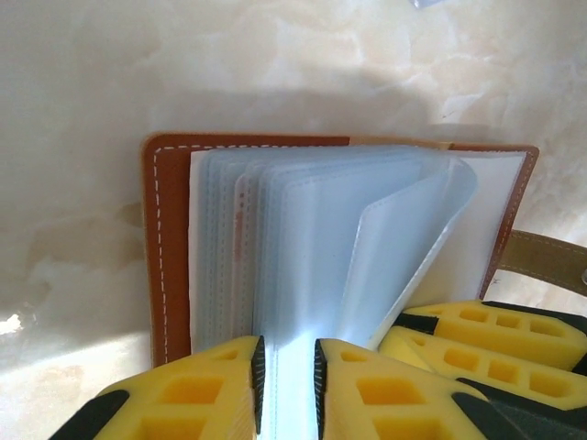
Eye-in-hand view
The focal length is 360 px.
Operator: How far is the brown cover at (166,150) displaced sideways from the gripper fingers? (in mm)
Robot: 29 mm left
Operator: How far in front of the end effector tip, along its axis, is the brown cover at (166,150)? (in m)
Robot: 0.013 m
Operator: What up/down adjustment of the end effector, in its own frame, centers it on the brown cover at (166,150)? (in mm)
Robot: 50 mm up
